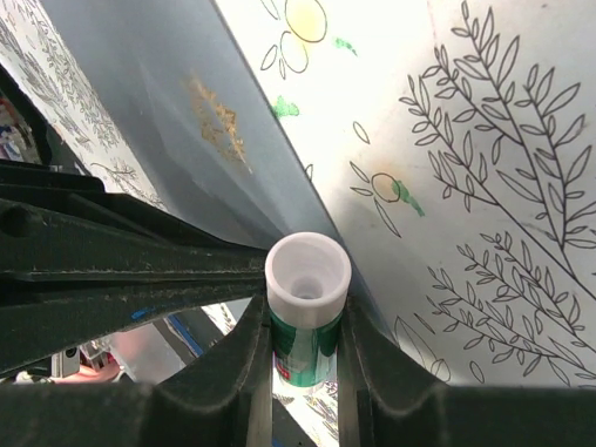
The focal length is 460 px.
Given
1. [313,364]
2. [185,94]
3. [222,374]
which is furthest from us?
[185,94]

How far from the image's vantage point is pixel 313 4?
0.100 metres

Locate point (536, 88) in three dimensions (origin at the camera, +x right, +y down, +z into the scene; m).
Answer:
(0.040, -0.023, 0.076)

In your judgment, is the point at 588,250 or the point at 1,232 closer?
the point at 588,250

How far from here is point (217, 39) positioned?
130 millimetres

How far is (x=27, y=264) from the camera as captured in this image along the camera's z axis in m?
0.119

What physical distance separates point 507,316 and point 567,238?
28 millimetres

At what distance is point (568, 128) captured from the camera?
0.247 feet

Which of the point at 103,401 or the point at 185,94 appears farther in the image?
the point at 185,94

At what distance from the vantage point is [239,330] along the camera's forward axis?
10.9cm

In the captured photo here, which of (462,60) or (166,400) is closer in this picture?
(166,400)

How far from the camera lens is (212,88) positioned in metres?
0.144

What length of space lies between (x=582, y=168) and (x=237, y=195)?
0.114 m

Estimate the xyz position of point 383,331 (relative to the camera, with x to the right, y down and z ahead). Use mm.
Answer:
(27, 34, 145)

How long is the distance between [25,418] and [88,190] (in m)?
0.161

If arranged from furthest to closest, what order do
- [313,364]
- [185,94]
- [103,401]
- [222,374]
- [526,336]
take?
1. [185,94]
2. [313,364]
3. [526,336]
4. [222,374]
5. [103,401]

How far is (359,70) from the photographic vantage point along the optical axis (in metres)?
0.101

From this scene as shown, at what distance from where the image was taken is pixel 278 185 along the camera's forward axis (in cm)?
14.5

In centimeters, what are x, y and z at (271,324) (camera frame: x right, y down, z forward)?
(-0.7, 2.5, 11.6)

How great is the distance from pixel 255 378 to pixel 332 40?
7.2 cm

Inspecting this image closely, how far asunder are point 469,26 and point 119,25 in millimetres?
132

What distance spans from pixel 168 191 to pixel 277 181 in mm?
85

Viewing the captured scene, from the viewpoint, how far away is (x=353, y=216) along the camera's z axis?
5.00 inches
